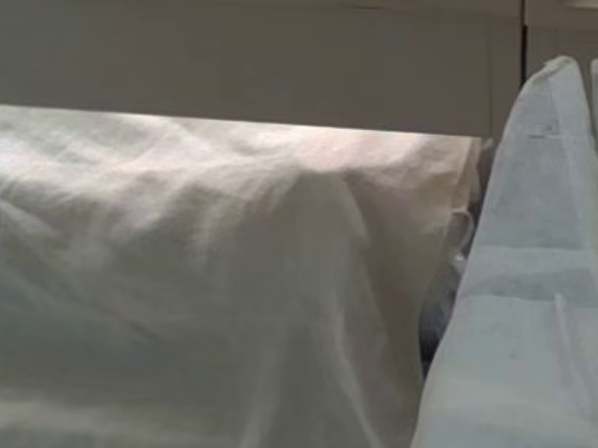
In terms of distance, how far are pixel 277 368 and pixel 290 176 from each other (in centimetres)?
16.8

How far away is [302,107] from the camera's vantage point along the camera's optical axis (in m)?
0.521

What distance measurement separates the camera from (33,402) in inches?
35.90

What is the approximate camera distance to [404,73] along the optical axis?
0.487 m

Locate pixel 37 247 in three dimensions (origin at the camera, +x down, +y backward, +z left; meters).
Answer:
(0.017, -0.861, 0.208)

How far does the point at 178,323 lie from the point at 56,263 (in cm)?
11.1

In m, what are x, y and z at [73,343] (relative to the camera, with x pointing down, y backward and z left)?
(0.099, -0.891, 0.185)

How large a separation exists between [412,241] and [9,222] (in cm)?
33.4

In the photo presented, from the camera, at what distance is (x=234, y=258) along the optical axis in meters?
0.803

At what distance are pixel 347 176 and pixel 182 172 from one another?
14.2 centimetres

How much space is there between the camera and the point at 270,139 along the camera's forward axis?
0.791m

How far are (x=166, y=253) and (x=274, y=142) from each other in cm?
12.7

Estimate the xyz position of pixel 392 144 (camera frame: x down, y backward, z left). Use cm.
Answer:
(-6.3, -76.2, -7.4)

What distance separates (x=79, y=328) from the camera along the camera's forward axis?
2.898 ft

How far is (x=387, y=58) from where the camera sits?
0.481 meters

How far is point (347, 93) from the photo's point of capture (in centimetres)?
50.7

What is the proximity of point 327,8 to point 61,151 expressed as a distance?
0.453m

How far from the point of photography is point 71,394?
0.904 m
